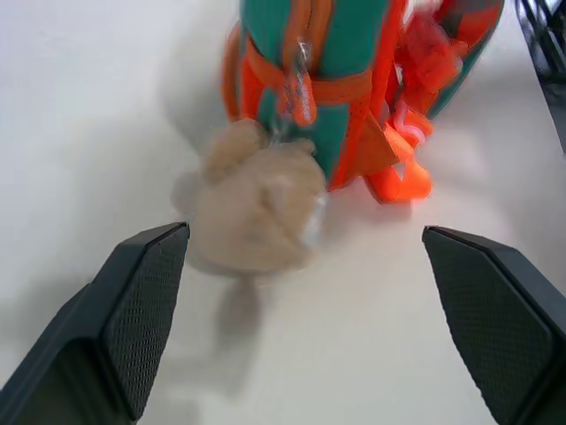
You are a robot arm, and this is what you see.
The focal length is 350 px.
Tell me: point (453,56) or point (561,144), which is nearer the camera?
point (453,56)
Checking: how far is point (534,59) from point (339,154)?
13.9 in
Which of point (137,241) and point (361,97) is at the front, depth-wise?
point (137,241)
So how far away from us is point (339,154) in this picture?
6.6 in
